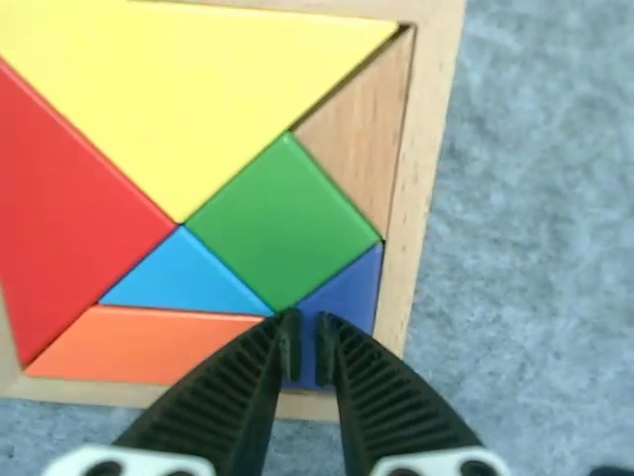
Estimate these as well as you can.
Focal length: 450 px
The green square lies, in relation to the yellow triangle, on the right side of it in the image.
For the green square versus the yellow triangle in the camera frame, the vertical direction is down.
